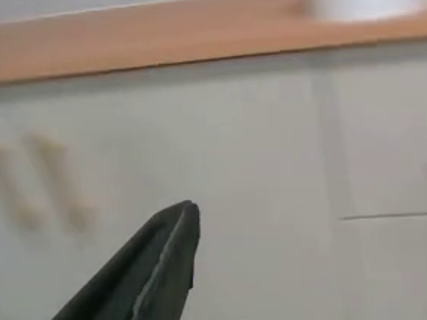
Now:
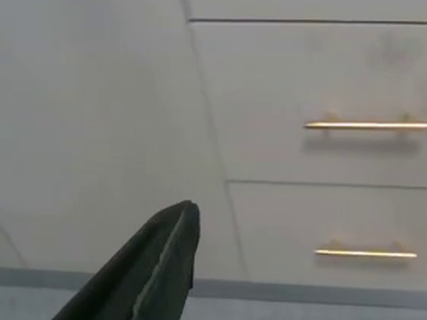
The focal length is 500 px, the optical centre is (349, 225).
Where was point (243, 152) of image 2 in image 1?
[383, 317]
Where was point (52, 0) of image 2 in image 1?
[237, 214]
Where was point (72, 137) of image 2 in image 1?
[230, 313]
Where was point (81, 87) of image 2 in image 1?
[247, 275]
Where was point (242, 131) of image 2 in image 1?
[384, 301]
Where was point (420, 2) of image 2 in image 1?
out of view
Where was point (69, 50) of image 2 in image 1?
[242, 249]
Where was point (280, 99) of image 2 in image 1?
[421, 275]
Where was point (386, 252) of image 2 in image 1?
out of view
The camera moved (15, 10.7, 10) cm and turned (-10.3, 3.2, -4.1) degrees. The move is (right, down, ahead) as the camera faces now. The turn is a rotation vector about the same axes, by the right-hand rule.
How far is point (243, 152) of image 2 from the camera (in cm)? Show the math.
Match in image 1: (383, 317)
Lens distortion: small
Without the rotation = (383, 317) rotated by (10.3, -3.2, 4.1) degrees = (351, 227)
Shift in x = 351 - 243 = 108 px
Pixels from centre = 351 - 349 = 2 px
Depth = (focal length × move right - pixels from centre × move ahead) / shift = (500 × 15 - 2 × 10) / 108 = (7500 - 20) / 108 = 7480 / 108 = 69.3 cm
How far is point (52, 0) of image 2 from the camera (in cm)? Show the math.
Match in image 1: (237, 214)
Lens distortion: small
Without the rotation = (237, 214) rotated by (10.3, -3.2, 4.1) degrees = (209, 113)
Shift in x = 209 - 52 = 157 px
Pixels from centre = 209 - 349 = -140 px
Depth = (focal length × move right - pixels from centre × move ahead) / shift = (500 × 15 - (-140) × 10) / 157 = (7500 - (-1400)) / 157 = 8900 / 157 = 56.7 cm
